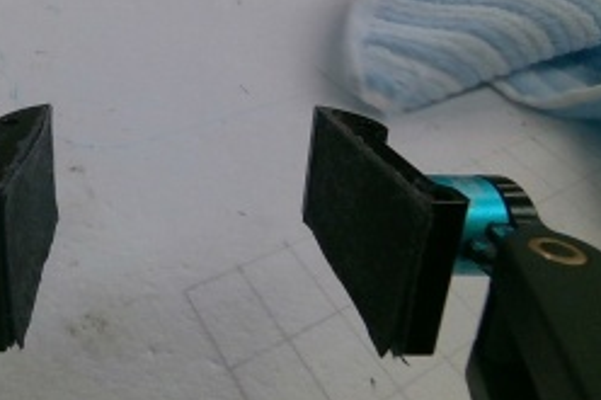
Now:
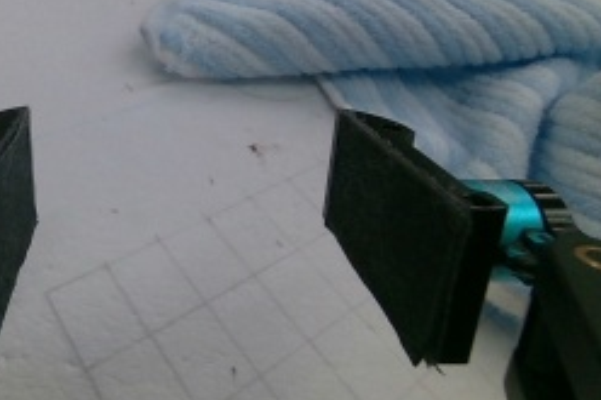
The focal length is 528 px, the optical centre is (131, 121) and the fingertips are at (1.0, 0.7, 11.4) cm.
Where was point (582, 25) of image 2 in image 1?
out of view
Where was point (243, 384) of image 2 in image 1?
[383, 395]
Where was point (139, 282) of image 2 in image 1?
[272, 286]
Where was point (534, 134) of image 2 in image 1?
out of view
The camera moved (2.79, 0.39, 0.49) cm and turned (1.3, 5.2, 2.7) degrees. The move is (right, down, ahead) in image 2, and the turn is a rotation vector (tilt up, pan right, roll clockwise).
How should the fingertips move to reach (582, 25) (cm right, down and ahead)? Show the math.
In image 1: out of view, so can't triangulate
Depth ≈ 22.4 cm
Right of the camera ≈ 19.4 cm
Down from the camera ≈ -4.1 cm
Offset = (right, down, depth) - fingertips = (19.4, -4.1, 22.4) - (1.0, 0.7, 11.4) = (18.4, -4.8, 11.0) cm
Would closing now pinch that exact spot? no
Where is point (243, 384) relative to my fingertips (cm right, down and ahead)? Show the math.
In image 1: (383, 395)
Lens distortion: small
Without the rotation = (383, 395) rotated by (-1.3, -5.2, -2.7) degrees = (341, 389)
Parallax in x = 341 - 243 = 98 px
Pixels from centre = 341 - 131 = 210 px
Depth = (focal length × move right - pixels from centre × move ahead) / parallax = (528 × 2.79 - 210 × 0.49) / 98 = (1473.12 - 102.9) / 98 = 1370.22 / 98 = 14.0 cm
Right of the camera = (x - centre x) × depth / focal length = (243 - 131) × 14.0 / 528 = 3.0 cm
Down from the camera = (y - centre y) × depth / focal length = (384 - 121) × 14.0 / 528 = 7.0 cm
Offset = (right, down, depth) - fingertips = (3.0, 7.0, 14.0) - (1.0, 0.7, 11.4) = (2.0, 6.3, 2.6) cm
Would closing now pinch that exact spot? no
